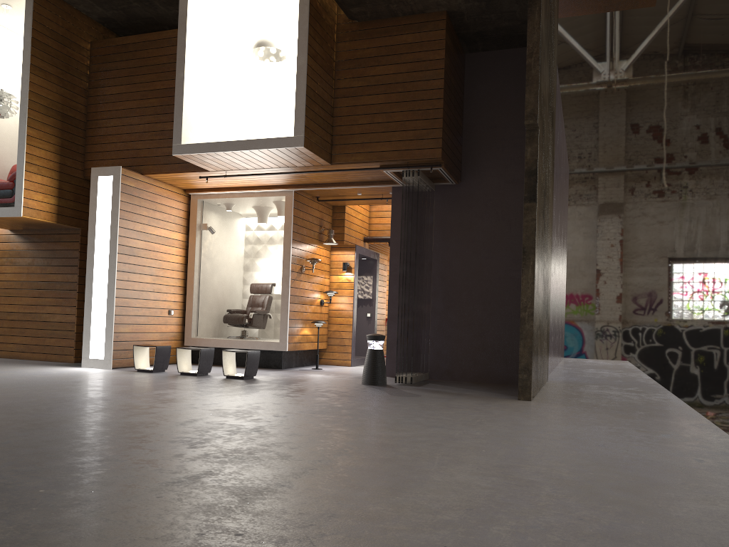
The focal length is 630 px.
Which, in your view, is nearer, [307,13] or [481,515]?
[481,515]

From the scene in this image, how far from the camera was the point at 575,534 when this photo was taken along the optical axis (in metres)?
2.60

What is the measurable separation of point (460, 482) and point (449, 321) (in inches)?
253

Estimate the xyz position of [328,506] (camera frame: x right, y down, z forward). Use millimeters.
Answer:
(-163, 914, 2857)

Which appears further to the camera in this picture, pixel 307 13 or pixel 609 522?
pixel 307 13

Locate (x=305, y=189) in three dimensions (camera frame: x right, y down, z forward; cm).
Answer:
(-97, -190, 1034)

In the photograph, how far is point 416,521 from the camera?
2.69 metres

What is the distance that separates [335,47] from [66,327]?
6.23 m

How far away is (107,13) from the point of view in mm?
10346

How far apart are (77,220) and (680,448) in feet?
30.7

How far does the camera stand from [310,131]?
326 inches

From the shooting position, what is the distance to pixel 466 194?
31.8 ft

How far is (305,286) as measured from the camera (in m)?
11.1

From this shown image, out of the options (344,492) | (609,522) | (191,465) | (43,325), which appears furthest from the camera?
(43,325)

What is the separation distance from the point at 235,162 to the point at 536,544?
7668mm

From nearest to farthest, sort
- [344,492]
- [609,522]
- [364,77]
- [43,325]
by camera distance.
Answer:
1. [609,522]
2. [344,492]
3. [364,77]
4. [43,325]

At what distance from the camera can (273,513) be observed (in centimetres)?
272

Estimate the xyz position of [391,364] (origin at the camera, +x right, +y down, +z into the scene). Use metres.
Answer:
(0.43, 0.94, 10.00)

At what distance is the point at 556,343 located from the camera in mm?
14109

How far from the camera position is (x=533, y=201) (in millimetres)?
7416

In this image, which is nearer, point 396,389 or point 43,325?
point 396,389

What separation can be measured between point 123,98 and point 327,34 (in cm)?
373

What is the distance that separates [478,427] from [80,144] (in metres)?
8.42
